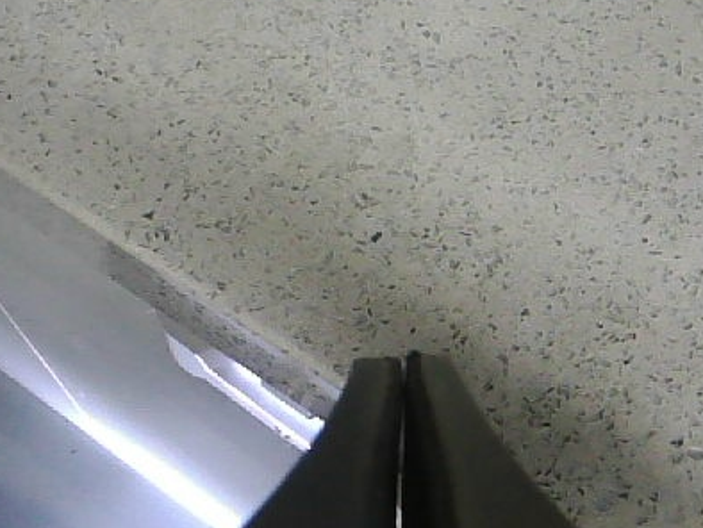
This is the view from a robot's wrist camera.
Q: Measured from the camera, is the spot at pixel column 661, row 338 farther than the spot at pixel column 516, row 493?
A: yes
Q: Measured from the camera, is the spot at pixel column 669, row 49 farther than the spot at pixel column 288, row 293?
A: yes
Q: Measured from the camera, is the spot at pixel column 686, row 482 farther than the spot at pixel column 448, row 88?
A: no
